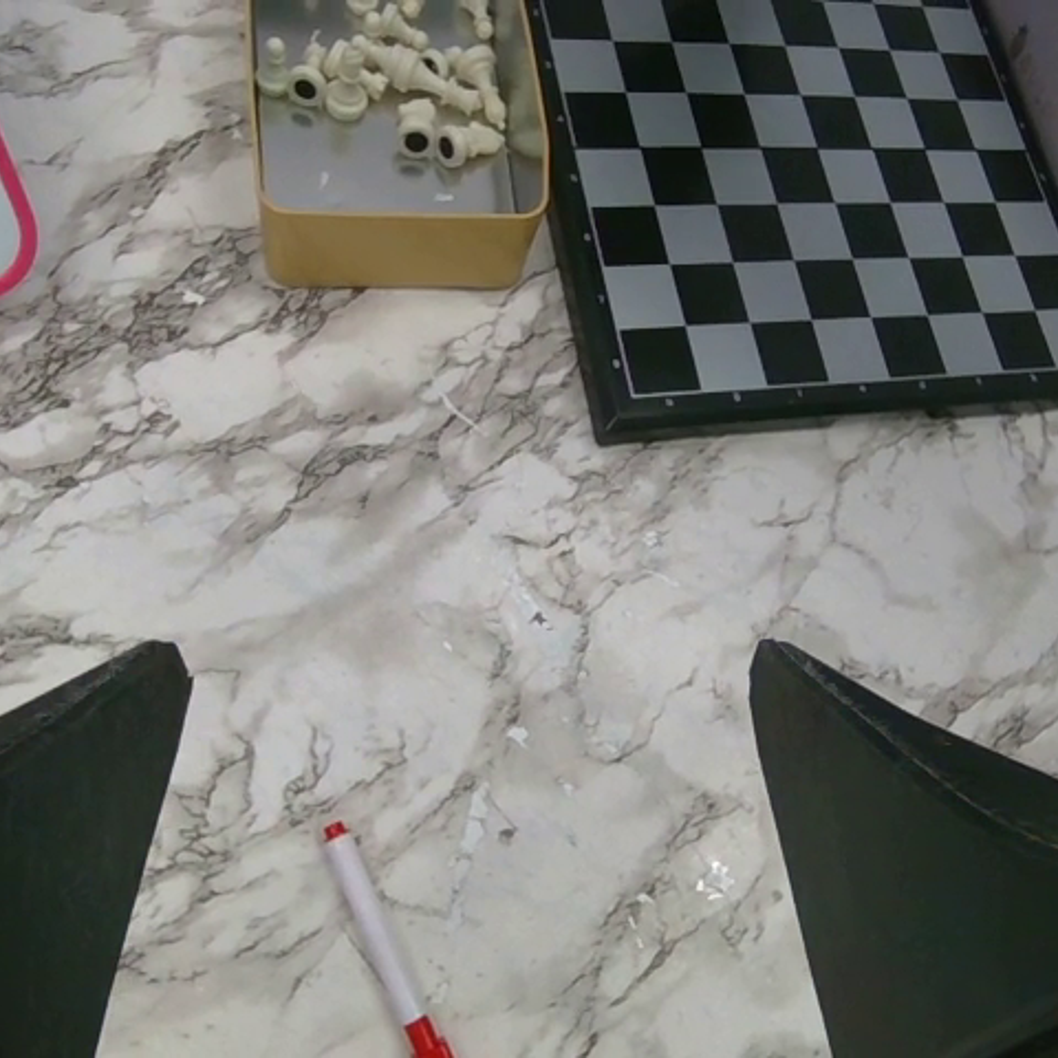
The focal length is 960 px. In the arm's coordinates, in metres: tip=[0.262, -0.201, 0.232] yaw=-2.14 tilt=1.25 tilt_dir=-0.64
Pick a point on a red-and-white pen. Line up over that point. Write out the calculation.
Red-and-white pen: at (342, 854)
Where the gripper would land: (367, 804)
Offset right in the image ≈ -0.008 m
Offset up in the image ≈ -0.018 m
Image right, in the arm's axes = (cos(yaw), sin(yaw)) = (cos(-2.14), sin(-2.14)) = (-0.539, -0.842)
Image up, in the arm's axes = (-sin(yaw), cos(yaw)) = (0.842, -0.539)
Move = offset right × image right + offset up × image up = -0.008 × (-0.539, -0.842) + (-0.018) × (0.842, -0.539) = (-0.011, 0.016) m
New position = tip + move = (0.262, -0.201) + (-0.011, 0.016) = (0.251, -0.185) m
Length of the move = √((-0.011)² + 0.016²) = 0.019 m
Lined up before the move (within 0.02 m)? 0.019 < 0.02, so yes
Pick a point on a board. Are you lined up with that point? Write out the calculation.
Board: at (823, 265)
Where the gripper would land: (367, 804)
Offset right in the image ≈ 0.200 m
Offset up in the image ≈ 0.246 m
Image right, in the arm's axes = (cos(yaw), sin(yaw)) = (cos(-2.14), sin(-2.14)) = (-0.539, -0.842)
Image up, in the arm's axes = (-sin(yaw), cos(yaw)) = (0.842, -0.539)
Move = offset right × image right + offset up × image up = 0.200 × (-0.539, -0.842) + 0.246 × (0.842, -0.539) = (0.099, -0.301) m
New position = tip + move = (0.262, -0.201) + (0.099, -0.301) = (0.361, -0.502) m
Length of the move = √(0.099² + (-0.301)²) = 0.317 m
Lined up (within 0.02 m)? 0.317 ≥ 0.02, so no
